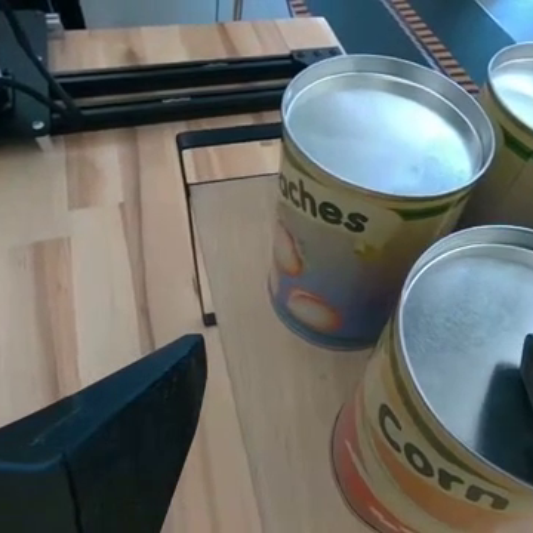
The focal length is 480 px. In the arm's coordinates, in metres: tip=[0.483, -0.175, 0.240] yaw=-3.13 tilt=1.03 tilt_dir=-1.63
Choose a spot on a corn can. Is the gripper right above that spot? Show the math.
Corn can: pixel (493, 387)
Where the gripper would land: (369, 365)
Gap right in the image ≈ 0.024 m
Gap up in the image ≈ -0.010 m
Image right, in the arm's axes = (cos(yaw), sin(yaw)) = (cos(-3.13), sin(-3.13)) = (-1.000, -0.012)
Image up, in the arm's axes = (-sin(yaw), cos(yaw)) = (0.012, -1.000)
Move = gap right × image right + gap up × image up = 0.024 × (-1.000, -0.012) + (-0.010) × (0.012, -1.000) = (-0.024, 0.010) m
Target = tip + move = (0.483, -0.175) + (-0.024, 0.010) = (0.459, -0.165) m
Distance to move = √((-0.024)² + 0.010²) = 0.026 m
Lined up (within 0.02 m)? 0.026 ≥ 0.02, so no
